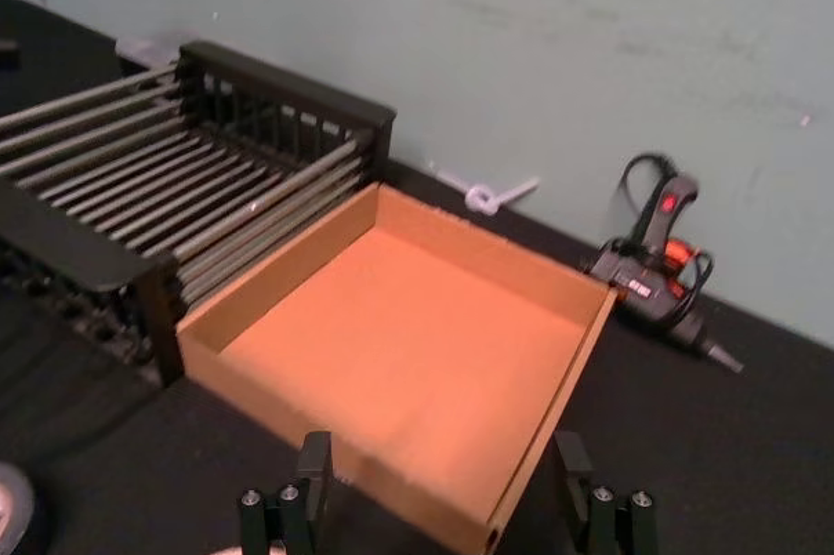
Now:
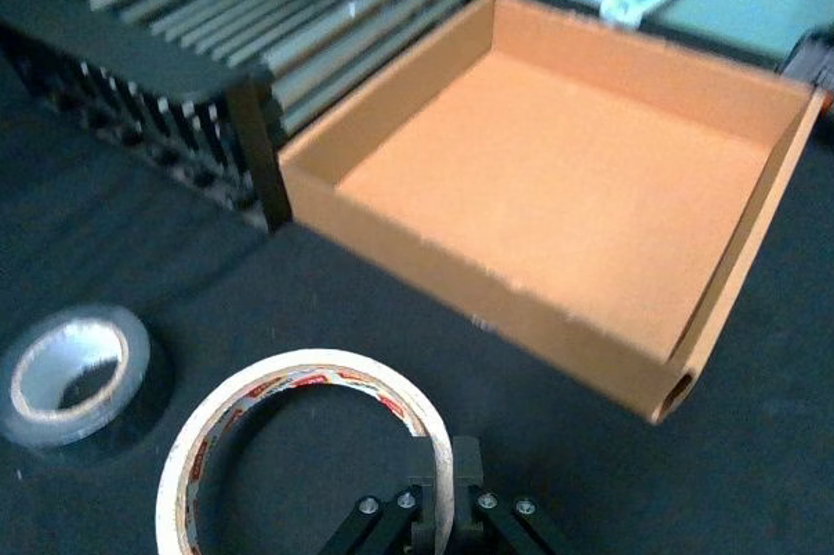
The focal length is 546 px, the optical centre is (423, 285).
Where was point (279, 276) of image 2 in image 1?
[166, 430]
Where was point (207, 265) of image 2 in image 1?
[98, 418]
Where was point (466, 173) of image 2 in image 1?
[342, 338]
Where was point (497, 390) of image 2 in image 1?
[351, 539]
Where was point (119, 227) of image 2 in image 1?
[13, 376]
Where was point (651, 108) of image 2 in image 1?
[498, 286]
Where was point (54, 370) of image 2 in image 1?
out of view
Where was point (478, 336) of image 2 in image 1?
[339, 489]
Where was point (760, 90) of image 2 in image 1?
[574, 283]
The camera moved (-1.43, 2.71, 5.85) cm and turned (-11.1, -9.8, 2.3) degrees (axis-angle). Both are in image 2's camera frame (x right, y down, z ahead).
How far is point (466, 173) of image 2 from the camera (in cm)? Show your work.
Same point in image 1: (342, 338)
Lens distortion: small
Without the rotation = (342, 338) rotated by (11.1, 9.8, -2.3) degrees = (436, 233)
Parallax in y = 233 − 173 = 60 px
Pixels from centre = 233 − 285 = -52 px
Depth = (focal length × move down − pixels from centre × move ahead) / parallax = (546 × 2.71 − (-52) × 5.85) / 60 = (1479.66 − (-304.2)) / 60 = 1783.86 / 60 = 29.7 cm
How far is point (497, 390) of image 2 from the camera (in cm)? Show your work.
Same point in image 1: (351, 539)
Lens distortion: small
Without the rotation = (351, 539) rotated by (11.1, 9.8, -2.3) degrees = (454, 419)
Parallax in x = 454 − 497 = -43 px
Pixels from centre = 454 − 423 = 31 px
Depth = (focal length × move right − pixels from centre × move ahead) / parallax = (546 × (-1.43) − 31 × 5.85) / (-43) = (-780.78 − 181.35) / (-43) = -962.13 / (-43) = 22.4 cm
